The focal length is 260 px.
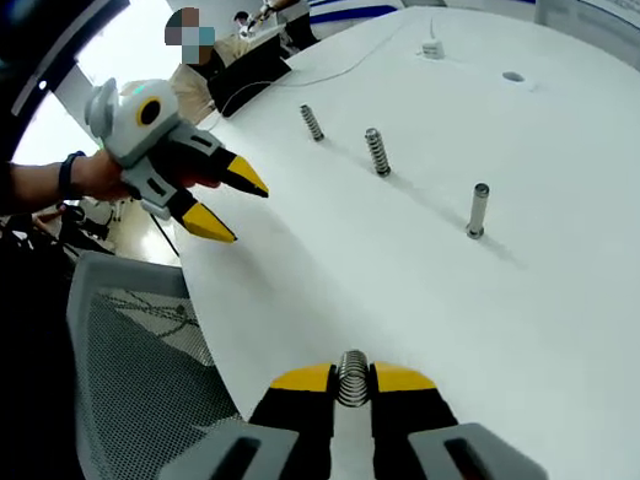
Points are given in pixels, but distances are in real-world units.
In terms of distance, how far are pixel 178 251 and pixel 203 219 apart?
8.09 inches

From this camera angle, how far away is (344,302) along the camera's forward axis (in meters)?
0.215

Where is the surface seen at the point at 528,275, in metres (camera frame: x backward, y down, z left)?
(-0.156, 0.029, -0.166)

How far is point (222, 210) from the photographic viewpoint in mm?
362

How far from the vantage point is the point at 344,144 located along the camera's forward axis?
0.326 m

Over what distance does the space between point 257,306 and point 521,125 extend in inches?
14.91

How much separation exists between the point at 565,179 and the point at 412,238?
189 mm

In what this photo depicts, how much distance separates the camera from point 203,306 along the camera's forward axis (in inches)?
11.17

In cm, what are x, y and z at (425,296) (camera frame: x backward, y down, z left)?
(-18.9, 4.5, -8.3)

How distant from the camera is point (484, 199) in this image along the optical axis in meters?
0.154

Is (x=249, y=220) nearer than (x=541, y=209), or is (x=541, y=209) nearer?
(x=541, y=209)

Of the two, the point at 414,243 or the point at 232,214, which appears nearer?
the point at 414,243

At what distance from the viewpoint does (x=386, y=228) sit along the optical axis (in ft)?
0.771

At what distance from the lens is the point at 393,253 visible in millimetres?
220

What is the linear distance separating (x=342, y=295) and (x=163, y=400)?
24.4cm

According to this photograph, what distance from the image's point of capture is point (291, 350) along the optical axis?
0.212 m

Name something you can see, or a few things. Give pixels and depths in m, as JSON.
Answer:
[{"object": "small spring", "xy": [349, 376], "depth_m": 0.104}, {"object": "bare pin", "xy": [478, 210], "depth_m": 0.166}]

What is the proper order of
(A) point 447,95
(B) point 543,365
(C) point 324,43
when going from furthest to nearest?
(C) point 324,43
(A) point 447,95
(B) point 543,365
